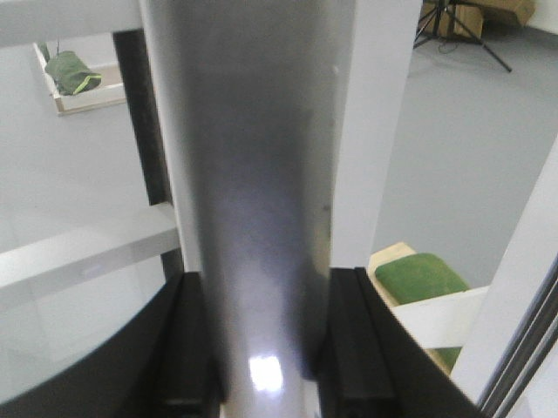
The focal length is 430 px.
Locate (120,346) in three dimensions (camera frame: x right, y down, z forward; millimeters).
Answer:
(-27, 29, 79)

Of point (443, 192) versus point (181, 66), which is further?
point (443, 192)

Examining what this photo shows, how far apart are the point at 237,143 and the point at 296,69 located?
16 mm

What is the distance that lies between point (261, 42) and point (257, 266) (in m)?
0.043

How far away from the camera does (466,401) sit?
0.071m

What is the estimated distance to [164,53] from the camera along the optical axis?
2.83 inches

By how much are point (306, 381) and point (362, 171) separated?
0.170 m

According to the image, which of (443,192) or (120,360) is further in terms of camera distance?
(443,192)

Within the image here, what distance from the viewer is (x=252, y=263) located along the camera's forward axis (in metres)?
0.086

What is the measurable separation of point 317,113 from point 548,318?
49.2 cm

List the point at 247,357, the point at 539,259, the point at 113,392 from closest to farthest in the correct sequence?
the point at 113,392
the point at 247,357
the point at 539,259

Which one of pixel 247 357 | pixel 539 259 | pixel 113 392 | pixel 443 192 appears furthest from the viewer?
pixel 443 192

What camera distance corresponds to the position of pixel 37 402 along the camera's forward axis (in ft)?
0.210

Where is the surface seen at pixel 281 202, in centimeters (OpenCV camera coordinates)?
(0.3, 0.2, 8.2)

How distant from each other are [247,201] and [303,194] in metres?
0.011

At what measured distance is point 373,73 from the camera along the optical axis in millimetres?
228

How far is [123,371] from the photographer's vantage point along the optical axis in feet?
0.234

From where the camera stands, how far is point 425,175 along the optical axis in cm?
164.7

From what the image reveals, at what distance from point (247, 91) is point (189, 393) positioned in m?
0.053

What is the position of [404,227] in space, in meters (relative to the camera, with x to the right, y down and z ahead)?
(0.454, 0.123, 1.417)

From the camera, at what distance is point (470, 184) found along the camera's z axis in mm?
1615

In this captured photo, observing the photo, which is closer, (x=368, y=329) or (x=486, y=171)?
(x=368, y=329)

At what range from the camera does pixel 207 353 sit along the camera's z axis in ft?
0.283
